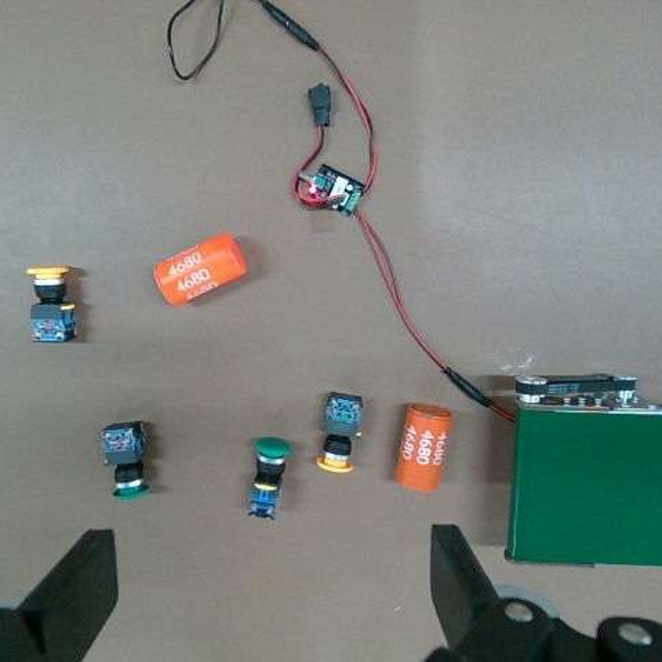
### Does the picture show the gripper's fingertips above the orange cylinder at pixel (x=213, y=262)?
no

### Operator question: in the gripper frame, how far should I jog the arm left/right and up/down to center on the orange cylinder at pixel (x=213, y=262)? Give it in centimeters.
8.5 to the left / 10.3 up

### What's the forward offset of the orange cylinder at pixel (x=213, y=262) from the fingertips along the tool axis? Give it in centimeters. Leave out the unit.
36.3

